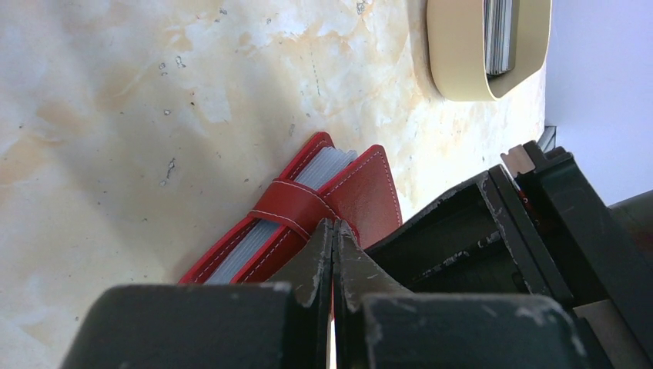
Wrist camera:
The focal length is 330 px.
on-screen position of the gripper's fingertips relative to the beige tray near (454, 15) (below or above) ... Below.
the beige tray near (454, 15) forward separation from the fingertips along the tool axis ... 5.8 inches.
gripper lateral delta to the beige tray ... Right: 3.2 inches.
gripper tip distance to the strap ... 0.8 inches.
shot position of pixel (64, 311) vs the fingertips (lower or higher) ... Lower.
